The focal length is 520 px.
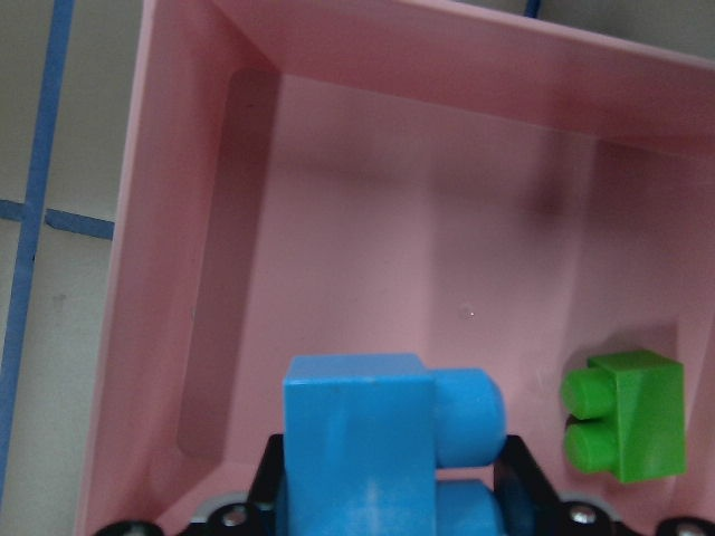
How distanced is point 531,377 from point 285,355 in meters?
0.145

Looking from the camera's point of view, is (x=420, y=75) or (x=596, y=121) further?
(x=596, y=121)

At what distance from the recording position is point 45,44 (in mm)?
277

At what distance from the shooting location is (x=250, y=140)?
28.2cm

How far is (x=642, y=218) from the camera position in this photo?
30.2 cm

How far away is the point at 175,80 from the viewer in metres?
0.206

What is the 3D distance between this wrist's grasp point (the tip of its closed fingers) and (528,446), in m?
0.181

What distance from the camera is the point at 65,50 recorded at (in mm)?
278

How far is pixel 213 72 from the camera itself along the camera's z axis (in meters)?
0.250

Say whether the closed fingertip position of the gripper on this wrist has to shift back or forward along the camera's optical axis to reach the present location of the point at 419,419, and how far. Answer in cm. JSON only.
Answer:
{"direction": "back", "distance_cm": 3.2}

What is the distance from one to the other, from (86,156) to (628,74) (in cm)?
27.0

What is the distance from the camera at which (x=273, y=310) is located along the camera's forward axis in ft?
0.960

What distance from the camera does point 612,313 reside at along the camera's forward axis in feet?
1.003

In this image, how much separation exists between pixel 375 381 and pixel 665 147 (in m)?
0.255

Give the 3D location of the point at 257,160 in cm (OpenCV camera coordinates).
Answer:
(-5.6, -6.0, 28.4)

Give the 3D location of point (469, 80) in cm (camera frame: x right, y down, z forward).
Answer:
(5.2, -9.1, 24.9)

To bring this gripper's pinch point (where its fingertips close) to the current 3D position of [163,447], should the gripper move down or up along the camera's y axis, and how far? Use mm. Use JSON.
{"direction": "down", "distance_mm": 37}

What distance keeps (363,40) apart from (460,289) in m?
0.145

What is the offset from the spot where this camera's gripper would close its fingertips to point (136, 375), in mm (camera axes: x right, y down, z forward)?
(-107, -13, 59)

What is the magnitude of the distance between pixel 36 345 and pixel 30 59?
157 millimetres

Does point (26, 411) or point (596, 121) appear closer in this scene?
point (596, 121)

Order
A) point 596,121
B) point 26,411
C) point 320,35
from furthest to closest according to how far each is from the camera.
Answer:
1. point 26,411
2. point 596,121
3. point 320,35

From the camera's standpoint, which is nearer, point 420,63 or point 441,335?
point 420,63

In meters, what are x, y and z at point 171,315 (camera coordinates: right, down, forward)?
(-0.092, 0.022, 0.251)

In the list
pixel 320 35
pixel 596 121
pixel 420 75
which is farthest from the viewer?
pixel 596 121

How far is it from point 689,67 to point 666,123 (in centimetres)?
6.7

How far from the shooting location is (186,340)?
0.926 ft
